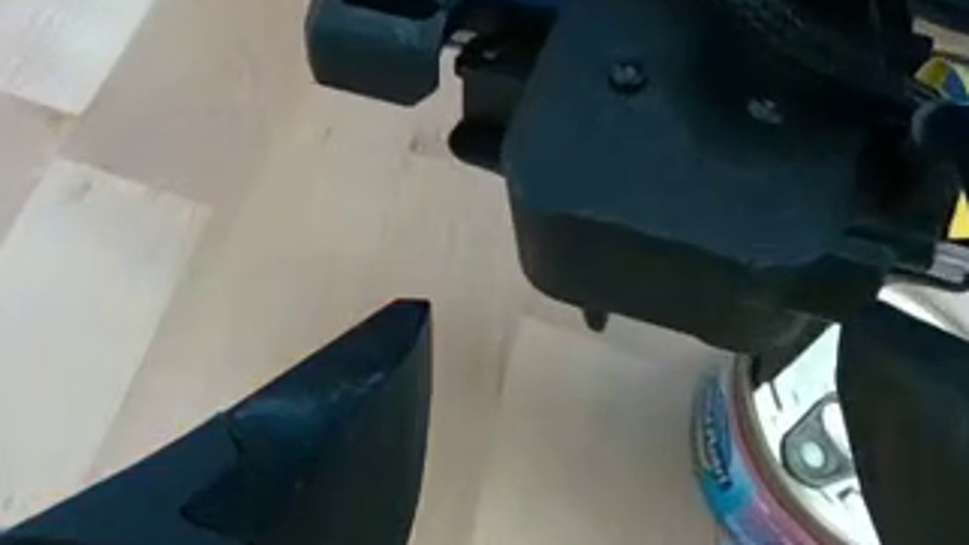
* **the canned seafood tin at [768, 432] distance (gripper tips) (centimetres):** 15.7
